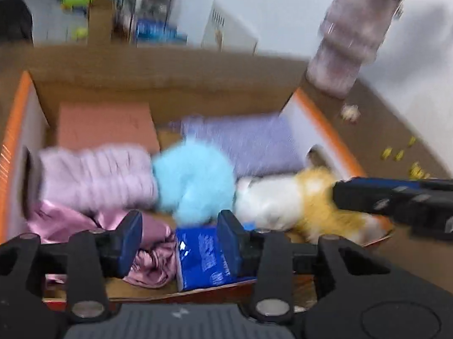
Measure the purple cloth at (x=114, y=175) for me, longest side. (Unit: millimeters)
93 millimetres
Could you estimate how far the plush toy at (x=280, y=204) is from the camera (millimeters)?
267 millimetres
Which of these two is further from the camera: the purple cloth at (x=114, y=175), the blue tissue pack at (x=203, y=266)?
the purple cloth
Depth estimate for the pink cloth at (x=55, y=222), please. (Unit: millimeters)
205 millimetres
